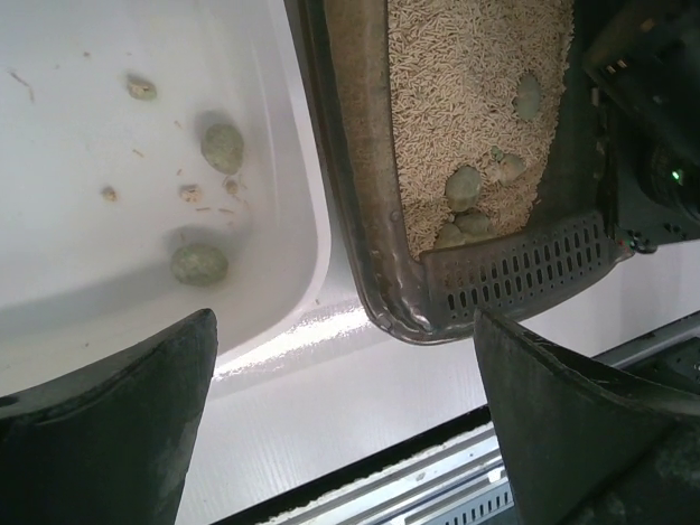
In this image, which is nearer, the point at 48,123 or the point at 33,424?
the point at 33,424

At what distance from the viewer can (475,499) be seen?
470 millimetres

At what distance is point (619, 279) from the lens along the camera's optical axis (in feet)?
1.546

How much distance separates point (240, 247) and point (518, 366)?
0.770 ft

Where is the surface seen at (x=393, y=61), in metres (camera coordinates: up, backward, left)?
(0.133, -0.288, -0.029)

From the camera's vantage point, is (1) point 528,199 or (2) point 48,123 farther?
(1) point 528,199

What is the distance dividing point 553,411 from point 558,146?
1.151 feet

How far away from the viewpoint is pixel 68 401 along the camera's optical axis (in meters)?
0.075

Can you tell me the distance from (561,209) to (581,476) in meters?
0.359

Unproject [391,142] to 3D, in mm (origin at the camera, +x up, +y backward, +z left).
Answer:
(68, -248, -24)

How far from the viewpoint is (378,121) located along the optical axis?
0.240m

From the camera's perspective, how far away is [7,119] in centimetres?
24.6

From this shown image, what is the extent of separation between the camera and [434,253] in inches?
11.62

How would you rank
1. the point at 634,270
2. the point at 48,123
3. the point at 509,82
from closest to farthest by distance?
the point at 48,123 < the point at 509,82 < the point at 634,270

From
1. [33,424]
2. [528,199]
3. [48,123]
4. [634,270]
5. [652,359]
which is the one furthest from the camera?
[652,359]

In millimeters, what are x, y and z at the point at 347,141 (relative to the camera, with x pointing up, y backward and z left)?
(69, -249, 1)

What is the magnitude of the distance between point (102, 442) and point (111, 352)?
0.223 meters

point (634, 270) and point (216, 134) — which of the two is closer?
point (216, 134)

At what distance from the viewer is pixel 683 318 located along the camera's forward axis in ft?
1.758

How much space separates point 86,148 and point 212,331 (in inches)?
7.38

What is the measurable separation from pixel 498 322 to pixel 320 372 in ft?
0.840

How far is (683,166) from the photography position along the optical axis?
195 millimetres

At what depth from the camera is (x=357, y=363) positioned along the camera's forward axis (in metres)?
0.374
